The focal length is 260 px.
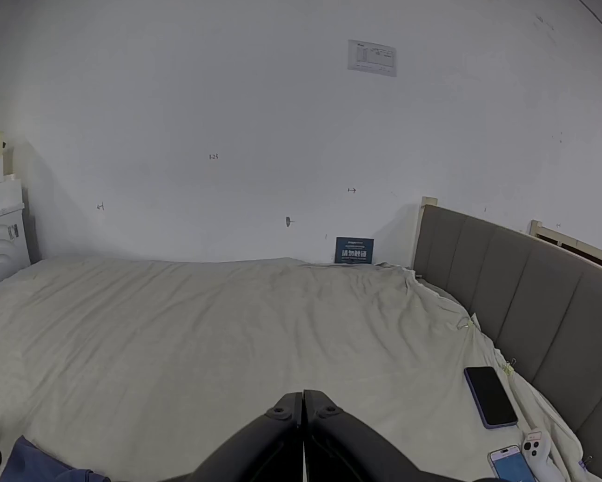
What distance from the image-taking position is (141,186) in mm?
1114

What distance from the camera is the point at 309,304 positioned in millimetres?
762

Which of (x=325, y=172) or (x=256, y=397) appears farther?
(x=325, y=172)

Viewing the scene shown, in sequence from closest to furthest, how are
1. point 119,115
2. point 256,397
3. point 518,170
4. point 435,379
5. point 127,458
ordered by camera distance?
1. point 127,458
2. point 256,397
3. point 435,379
4. point 119,115
5. point 518,170

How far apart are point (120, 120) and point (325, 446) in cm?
147.4

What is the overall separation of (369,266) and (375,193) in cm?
33.4

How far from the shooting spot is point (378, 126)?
3.575 ft

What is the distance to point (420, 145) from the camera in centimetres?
110.9

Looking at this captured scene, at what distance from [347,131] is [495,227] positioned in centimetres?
73.3

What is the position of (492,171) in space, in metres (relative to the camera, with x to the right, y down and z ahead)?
(0.993, -0.401, 1.130)

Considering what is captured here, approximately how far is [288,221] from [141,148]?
2.603 ft

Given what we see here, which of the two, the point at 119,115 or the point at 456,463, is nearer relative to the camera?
the point at 456,463

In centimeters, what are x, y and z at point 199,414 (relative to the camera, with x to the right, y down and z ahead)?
(-17.5, 28.6, 35.8)

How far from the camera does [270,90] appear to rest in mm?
1041

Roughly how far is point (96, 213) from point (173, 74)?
0.791 metres

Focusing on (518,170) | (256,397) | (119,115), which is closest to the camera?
(256,397)

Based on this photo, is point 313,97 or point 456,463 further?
point 313,97

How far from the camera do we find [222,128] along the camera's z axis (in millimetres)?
1075

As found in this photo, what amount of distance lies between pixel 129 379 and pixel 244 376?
243 mm

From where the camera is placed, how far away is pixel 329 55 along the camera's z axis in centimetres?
100.5

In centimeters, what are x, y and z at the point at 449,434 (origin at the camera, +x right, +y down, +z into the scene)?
(25.3, 31.6, 31.5)

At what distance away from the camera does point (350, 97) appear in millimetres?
1057

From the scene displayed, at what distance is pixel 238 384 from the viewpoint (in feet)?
1.439
